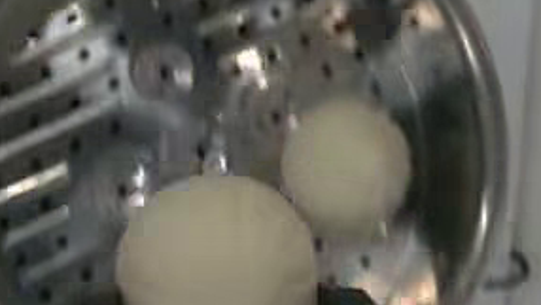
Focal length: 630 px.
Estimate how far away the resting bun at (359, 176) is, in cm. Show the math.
True span ≈ 7.2 cm
Edge pixels: (286, 140), (404, 199)
Apparent span = √((404 - 286)² + (199 - 140)²) = 132 px
Depth = focal length · true span / apparent span = 630 · 7.2 / 132 = 34.4 cm
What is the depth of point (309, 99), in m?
0.377
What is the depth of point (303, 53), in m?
0.381
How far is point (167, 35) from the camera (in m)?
0.373
